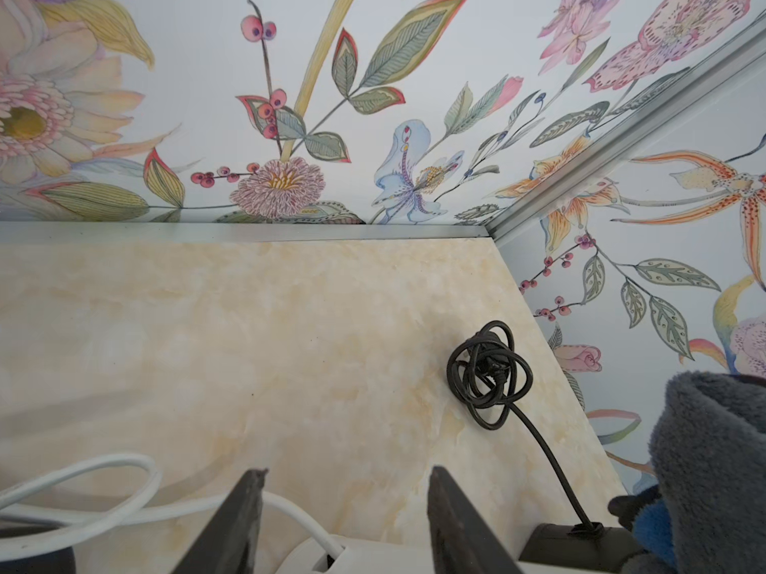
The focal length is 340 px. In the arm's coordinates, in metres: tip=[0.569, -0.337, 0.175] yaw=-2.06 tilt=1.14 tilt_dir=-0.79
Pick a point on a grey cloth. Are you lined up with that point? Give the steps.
Grey cloth: at (752, 502)
Going straight down, the gripper lands at: (206, 515)
Error right in the image ≈ 0.114 m
Error up in the image ≈ -0.003 m
Image right, in the arm's axes = (cos(yaw), sin(yaw)) = (cos(-2.06), sin(-2.06)) = (-0.470, -0.883)
Image up, in the arm's axes = (-sin(yaw), cos(yaw)) = (0.883, -0.470)
Move = error right * image right + error up * image up = 0.114 * (-0.470, -0.883) + (-0.003) * (0.883, -0.470) = (-0.056, -0.099) m
Goal = tip + move = (0.569, -0.337) + (-0.056, -0.099) = (0.513, -0.436) m
Distance to move = sqrt((-0.056)^2 + (-0.099)^2) = 0.114 m
Lined up (within 0.02 m)? 0.114 >= 0.02, so no
